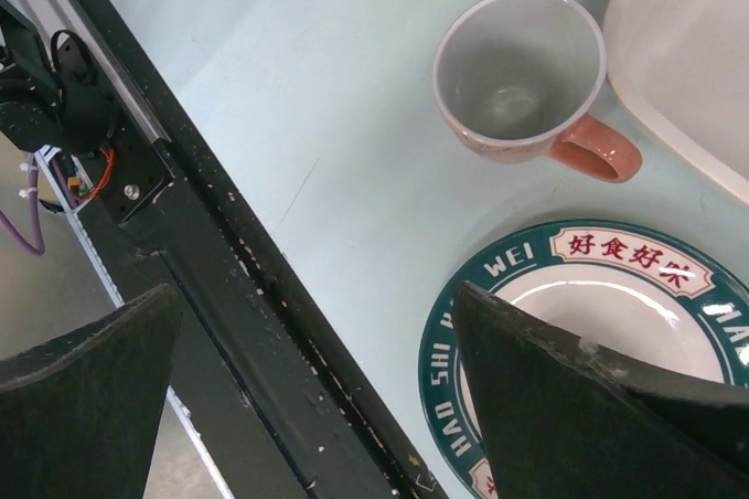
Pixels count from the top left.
Q: Answer right or left: where is the white basin near (692,29) relative to the mug near (519,63) in the photo?
A: right
Q: Given the plate near (607,278), is the mug near (519,63) down or up from it in the picture?
A: up
Q: If the gripper wants to steer clear of the plate near (607,278), which way should it move laterally?
A: left
Q: Which way in the image, up or down, should the robot move the white basin near (692,29) to put it at the plate near (607,278)?
A: down
Q: Will the fingertips stop short of the plate near (607,278) if the gripper is pushed forward 6 cm? (yes/no)
A: yes
